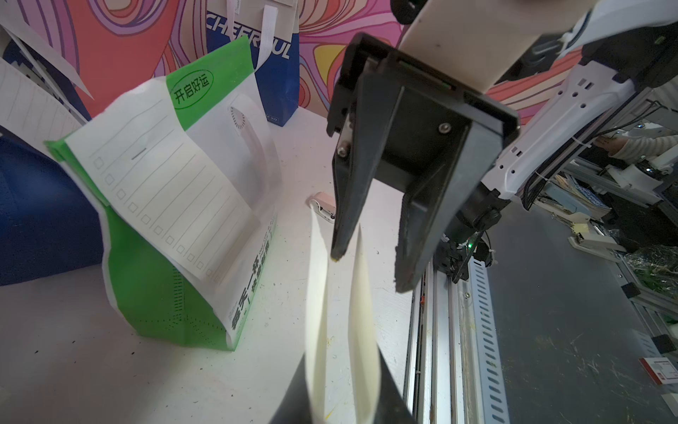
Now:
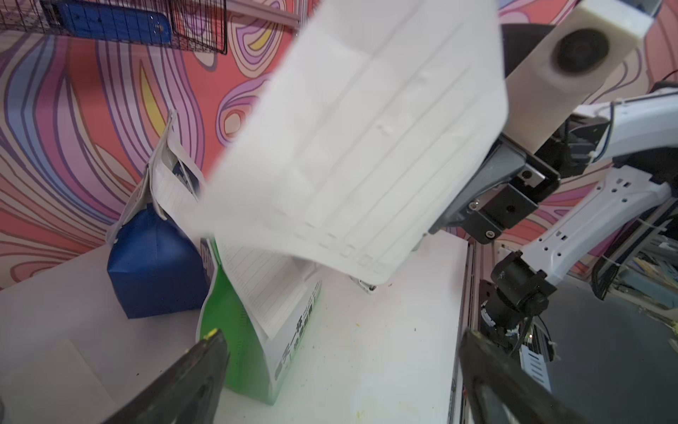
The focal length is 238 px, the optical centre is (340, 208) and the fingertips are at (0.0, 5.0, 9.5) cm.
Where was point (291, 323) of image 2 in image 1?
[246, 265]
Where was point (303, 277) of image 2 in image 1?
[255, 213]
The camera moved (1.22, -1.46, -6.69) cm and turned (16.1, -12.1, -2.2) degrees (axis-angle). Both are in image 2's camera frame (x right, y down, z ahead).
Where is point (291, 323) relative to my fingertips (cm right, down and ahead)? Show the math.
In image 1: (246, 265)
Lens distortion: small, but non-square pixels can throw off triangulation
Depth ≈ 30.8 cm
Right of the camera ≈ -6.3 cm
Down from the camera ≈ 14.0 cm
From the fingertips = (right, down, depth) - fingertips = (-6.3, 14.0, 30.8) - (0.0, 5.0, 9.5) = (-6.3, 9.0, 21.3) cm
Between the fingers? no
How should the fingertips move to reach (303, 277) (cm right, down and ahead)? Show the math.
In image 1: (255, 213)
Lens distortion: small
Corrected for the turn = (255, 213) rotated by (-16.1, 12.1, 2.2) degrees = (305, 278)
Shift in x = 305 - 303 = 2 px, too small to triangulate
Depth ≈ 31.1 cm
Right of the camera ≈ -4.8 cm
Down from the camera ≈ 8.5 cm
From the fingertips = (right, down, depth) - fingertips = (-4.8, 8.5, 31.1) - (0.0, 5.0, 9.5) = (-4.8, 3.5, 21.6) cm
Between the fingers? no
